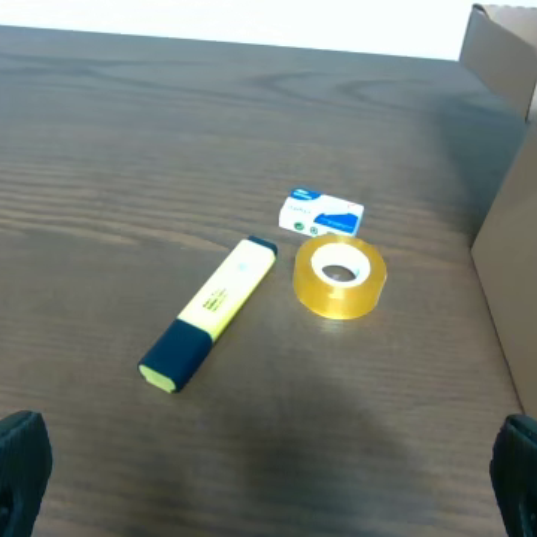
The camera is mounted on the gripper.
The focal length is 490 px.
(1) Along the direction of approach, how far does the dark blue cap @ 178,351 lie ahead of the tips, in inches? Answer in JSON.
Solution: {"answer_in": 5.2}
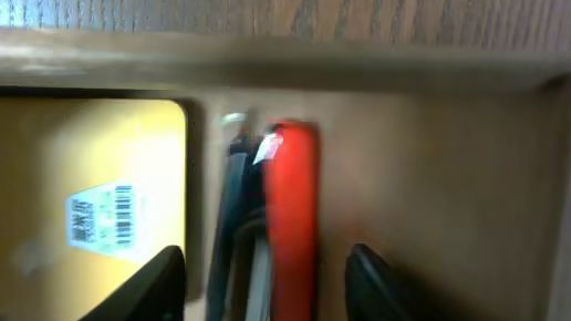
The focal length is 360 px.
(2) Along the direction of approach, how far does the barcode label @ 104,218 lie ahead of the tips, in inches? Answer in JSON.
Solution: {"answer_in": 1.0}
